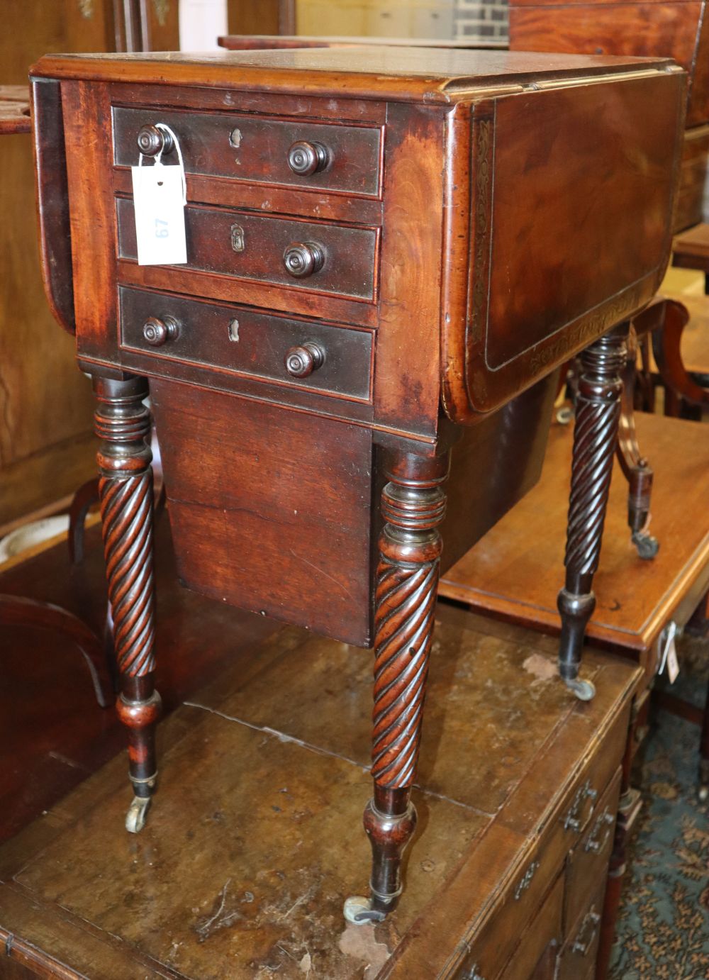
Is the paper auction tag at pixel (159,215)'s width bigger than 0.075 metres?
nope

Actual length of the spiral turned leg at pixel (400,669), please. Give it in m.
0.39 metres

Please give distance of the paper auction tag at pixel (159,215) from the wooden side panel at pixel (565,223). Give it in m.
0.34 metres

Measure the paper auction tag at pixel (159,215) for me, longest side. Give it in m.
0.09 metres

